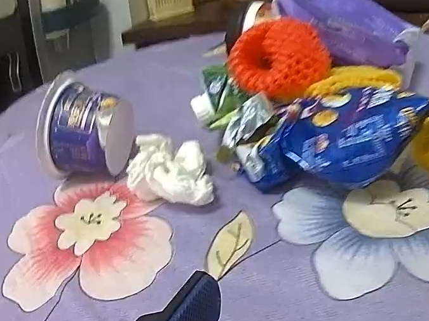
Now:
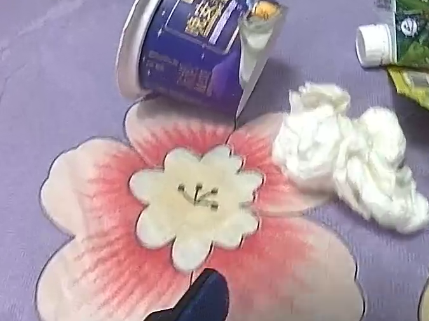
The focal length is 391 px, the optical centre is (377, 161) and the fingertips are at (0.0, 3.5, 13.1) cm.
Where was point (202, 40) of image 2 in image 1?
[77, 128]
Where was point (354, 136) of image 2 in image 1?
[158, 155]
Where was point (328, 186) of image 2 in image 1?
[147, 188]
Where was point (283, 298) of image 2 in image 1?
[127, 256]
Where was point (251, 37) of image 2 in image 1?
[102, 119]
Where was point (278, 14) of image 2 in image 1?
[117, 103]
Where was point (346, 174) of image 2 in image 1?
[151, 176]
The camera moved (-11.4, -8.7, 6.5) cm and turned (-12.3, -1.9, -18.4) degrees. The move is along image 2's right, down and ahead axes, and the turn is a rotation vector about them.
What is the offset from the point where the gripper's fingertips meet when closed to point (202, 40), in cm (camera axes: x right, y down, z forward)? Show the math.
In image 1: (77, 128)
Lens distortion: too large to triangulate
Estimated depth ≈ 15.1 cm
Right of the camera ≈ -7.6 cm
Down from the camera ≈ -5.3 cm
Offset = (right, down, depth) − fingertips = (-7.6, -5.3, 15.1) − (0.0, 3.5, 13.1) = (-7.6, -8.8, 2.0) cm
Between the fingers? no
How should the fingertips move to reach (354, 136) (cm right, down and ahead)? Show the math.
In image 1: (158, 155)
Lens distortion: too large to triangulate
Estimated depth ≈ 16.6 cm
Right of the camera = (x − centre x) × depth / focal length = (354 − 377) × 16.6 / 391 = -1.0 cm
Down from the camera = (y − centre y) × depth / focal length = (136 − 161) × 16.6 / 391 = -1.1 cm
Offset = (right, down, depth) − fingertips = (-1.0, -1.1, 16.6) − (0.0, 3.5, 13.1) = (-1.0, -4.6, 3.5) cm
Between the fingers? no
